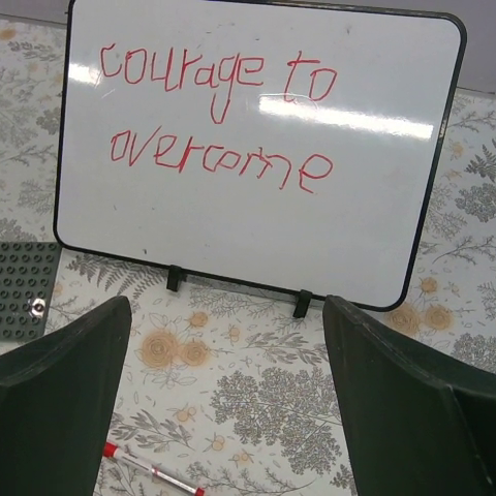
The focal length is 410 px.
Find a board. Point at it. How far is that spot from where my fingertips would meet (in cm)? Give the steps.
Where the fingertips would meet: at (227, 304), depth ≈ 14.9 cm
Board: at (249, 144), depth ≈ 43.7 cm
Ahead = object depth − fingertip depth = 43.7 − 14.9 = 28.8 cm
Right of the fingertips ≈ 2.1 cm
Down from the fingertips ≈ -13.6 cm
Straight-line distance = √(ahead² + right² + down²) = √(28.8² + 2.1² + (-13.6)²) = 31.9 cm
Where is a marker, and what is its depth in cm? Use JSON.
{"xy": [114, 450], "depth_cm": 42.2}
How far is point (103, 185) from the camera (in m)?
0.478
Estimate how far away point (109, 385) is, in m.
0.120
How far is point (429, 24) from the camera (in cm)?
38.3
